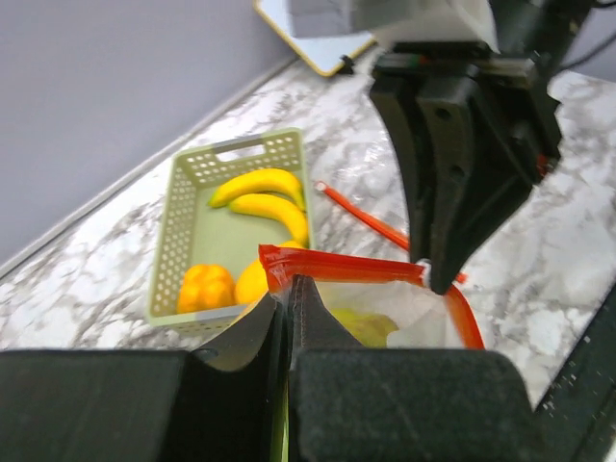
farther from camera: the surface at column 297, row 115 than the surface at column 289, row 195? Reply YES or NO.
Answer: YES
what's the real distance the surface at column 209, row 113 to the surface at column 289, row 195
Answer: 33.2 cm
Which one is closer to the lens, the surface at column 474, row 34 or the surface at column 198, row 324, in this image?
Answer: the surface at column 474, row 34
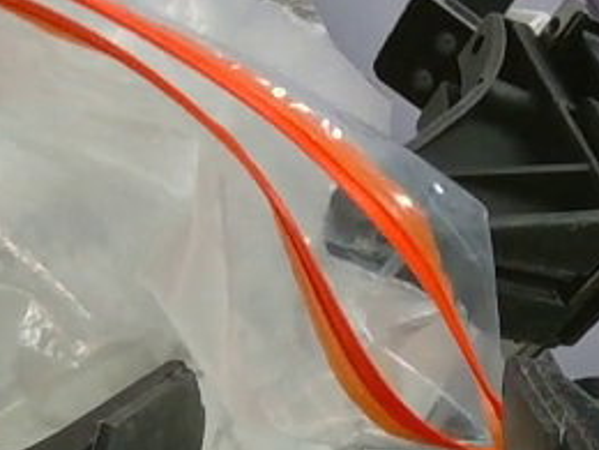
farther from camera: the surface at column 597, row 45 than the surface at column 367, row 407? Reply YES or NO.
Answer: YES
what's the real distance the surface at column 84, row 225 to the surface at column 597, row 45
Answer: 22.5 cm
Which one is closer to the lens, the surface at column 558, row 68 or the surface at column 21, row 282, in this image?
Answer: the surface at column 558, row 68
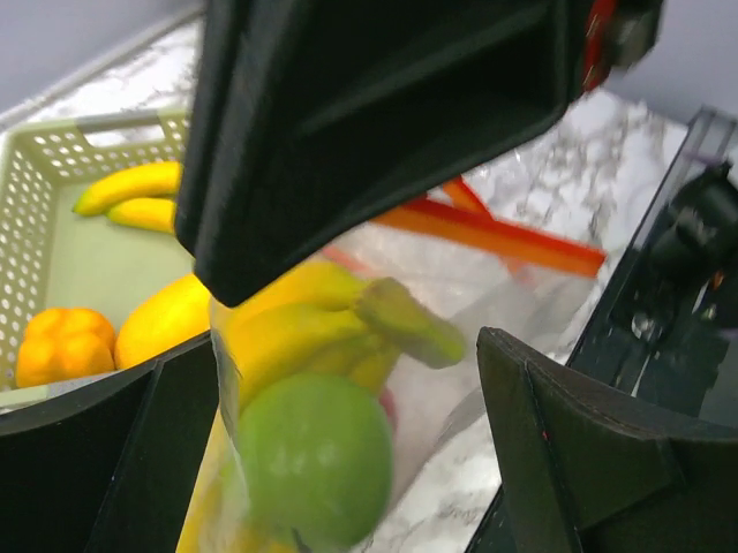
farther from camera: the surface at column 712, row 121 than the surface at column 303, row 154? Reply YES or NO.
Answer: YES
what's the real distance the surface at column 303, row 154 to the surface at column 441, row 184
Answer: 2.9 cm
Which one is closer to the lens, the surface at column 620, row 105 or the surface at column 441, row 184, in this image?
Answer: the surface at column 441, row 184
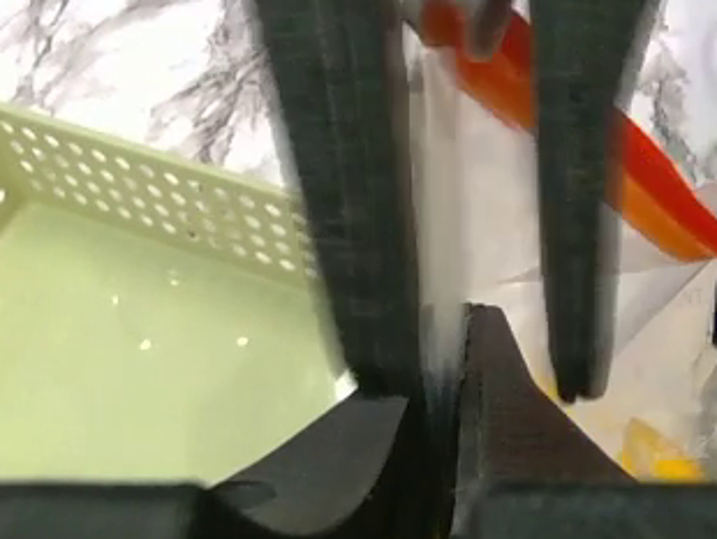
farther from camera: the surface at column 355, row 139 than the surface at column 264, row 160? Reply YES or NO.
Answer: NO
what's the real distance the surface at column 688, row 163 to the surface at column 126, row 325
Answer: 34.3 cm
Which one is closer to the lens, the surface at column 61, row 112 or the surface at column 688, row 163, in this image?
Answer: the surface at column 688, row 163
